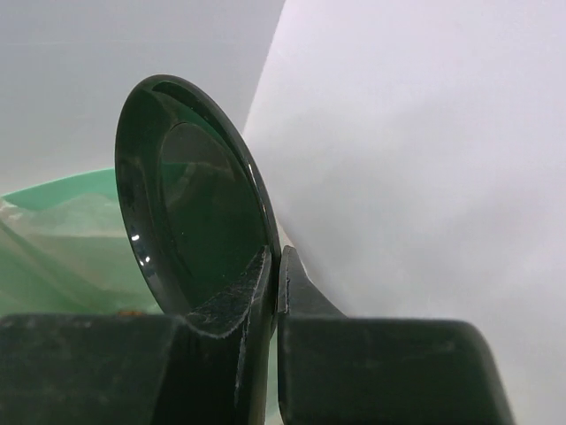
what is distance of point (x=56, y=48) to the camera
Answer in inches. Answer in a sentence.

From the viewpoint of this photo, point (x=56, y=48) is 13.4 inches away.

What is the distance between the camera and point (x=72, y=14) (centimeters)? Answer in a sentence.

The distance between the lens and point (x=72, y=14) is 32.3 centimeters.

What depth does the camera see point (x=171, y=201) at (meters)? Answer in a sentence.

Point (x=171, y=201) has a depth from the camera of 0.212 meters.

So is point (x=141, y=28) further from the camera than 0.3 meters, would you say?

Yes

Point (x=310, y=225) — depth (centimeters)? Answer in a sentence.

From the lens, point (x=310, y=225) is about 56.3 centimeters away.

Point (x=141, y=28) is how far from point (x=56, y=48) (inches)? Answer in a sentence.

A string stretched from point (x=56, y=48) to point (x=141, y=28) would measure 3.4 inches.

